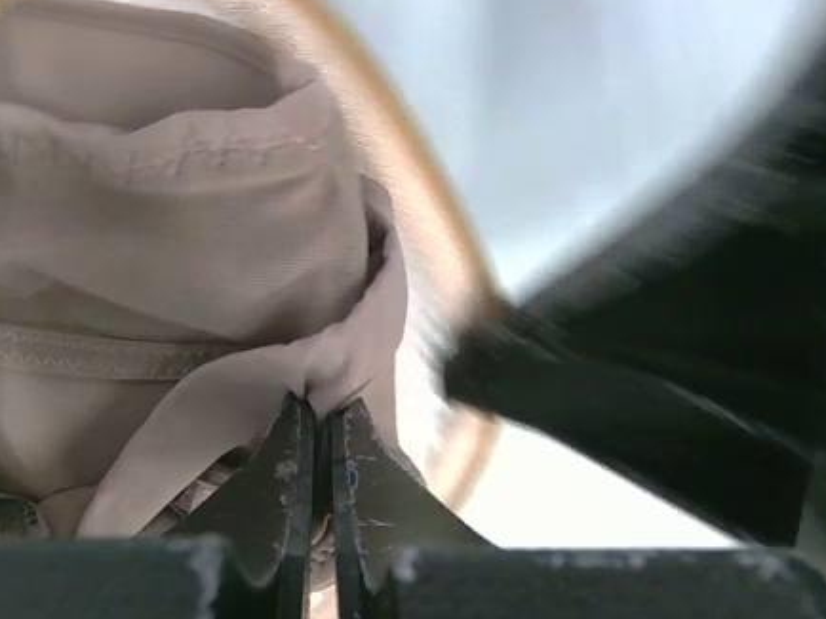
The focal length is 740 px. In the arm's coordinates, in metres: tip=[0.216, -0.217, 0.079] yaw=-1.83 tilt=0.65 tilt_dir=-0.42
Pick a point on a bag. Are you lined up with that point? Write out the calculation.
Bag: at (101, 199)
Where the gripper would land if lowered vertically: (296, 326)
Error right in the image ≈ -0.040 m
Error up in the image ≈ 0.042 m
Image right, in the arm's axes = (cos(yaw), sin(yaw)) = (cos(-1.83), sin(-1.83)) = (-0.256, -0.967)
Image up, in the arm's axes = (-sin(yaw), cos(yaw)) = (0.967, -0.256)
Move = error right × image right + error up × image up = -0.040 × (-0.256, -0.967) + 0.042 × (0.967, -0.256) = (0.051, 0.028) m
New position = tip + move = (0.216, -0.217) + (0.051, 0.028) = (0.267, -0.189) m
Distance to move = √(0.051² + 0.028²) = 0.058 m
Lined up (within 0.02 m)? 0.058 ≥ 0.02, so no
